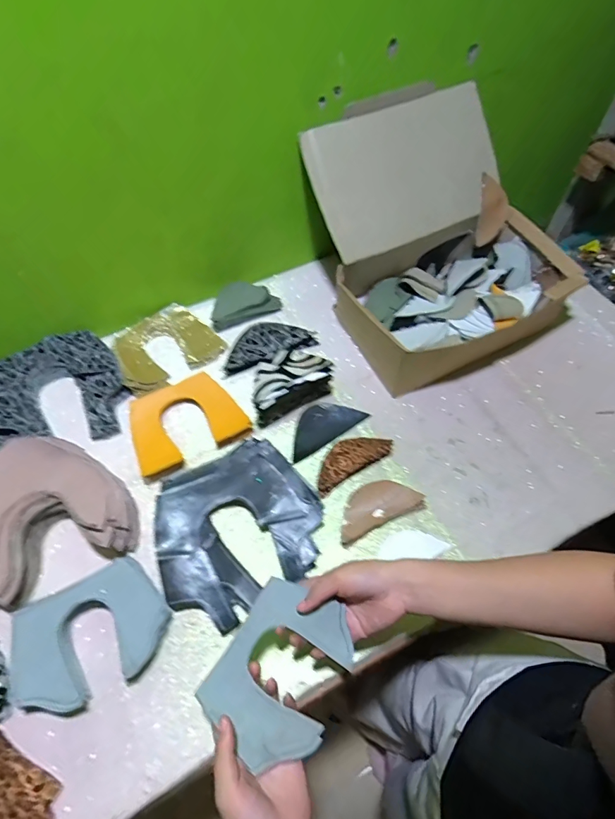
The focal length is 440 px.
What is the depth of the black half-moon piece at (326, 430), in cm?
64.0
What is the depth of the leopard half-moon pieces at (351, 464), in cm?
60.0
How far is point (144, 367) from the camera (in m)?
0.682
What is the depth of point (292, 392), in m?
0.591
